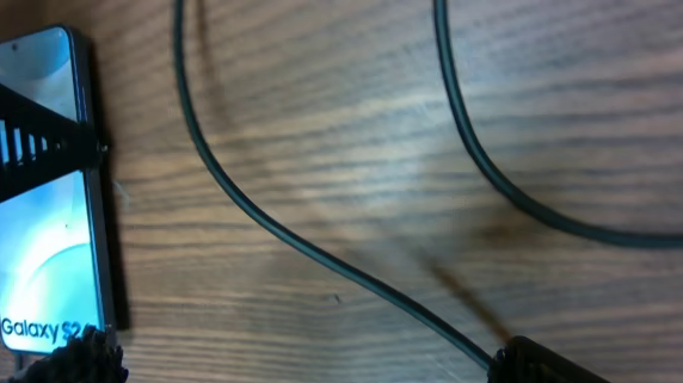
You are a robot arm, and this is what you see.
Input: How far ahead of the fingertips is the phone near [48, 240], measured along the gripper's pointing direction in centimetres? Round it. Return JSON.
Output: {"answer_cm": 9}
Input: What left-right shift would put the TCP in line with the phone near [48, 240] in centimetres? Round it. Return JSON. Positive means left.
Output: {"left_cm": 13}
